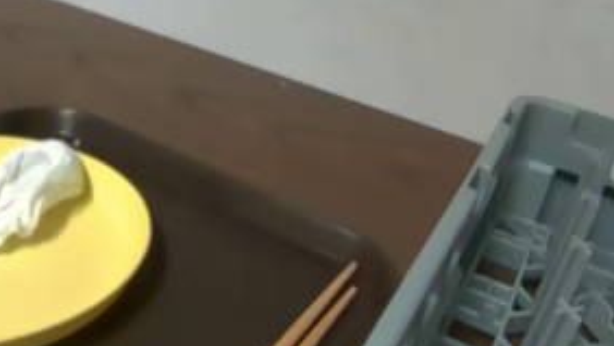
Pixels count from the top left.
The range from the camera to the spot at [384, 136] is 58.8 centimetres.
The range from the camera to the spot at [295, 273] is 40.4 centimetres.
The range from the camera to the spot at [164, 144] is 48.0 centimetres.
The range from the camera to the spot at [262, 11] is 64.6 centimetres.
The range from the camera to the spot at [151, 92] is 58.3 centimetres.
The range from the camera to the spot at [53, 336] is 31.8 centimetres.
